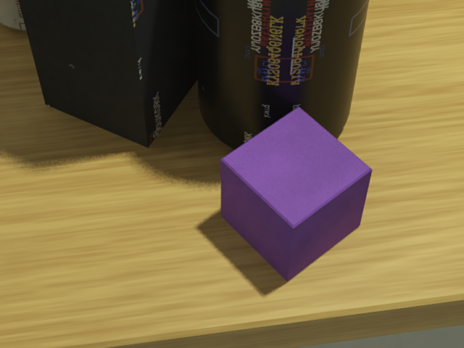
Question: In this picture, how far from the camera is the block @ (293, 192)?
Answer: 36.1 cm

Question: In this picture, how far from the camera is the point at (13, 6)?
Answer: 45.8 cm

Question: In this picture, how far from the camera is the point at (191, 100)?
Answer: 44.9 cm

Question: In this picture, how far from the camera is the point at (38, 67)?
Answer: 42.2 cm

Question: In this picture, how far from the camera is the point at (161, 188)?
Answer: 41.7 cm

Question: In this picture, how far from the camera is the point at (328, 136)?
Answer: 37.8 cm

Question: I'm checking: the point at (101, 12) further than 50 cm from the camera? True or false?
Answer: False

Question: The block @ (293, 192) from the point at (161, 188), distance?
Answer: 8.1 cm

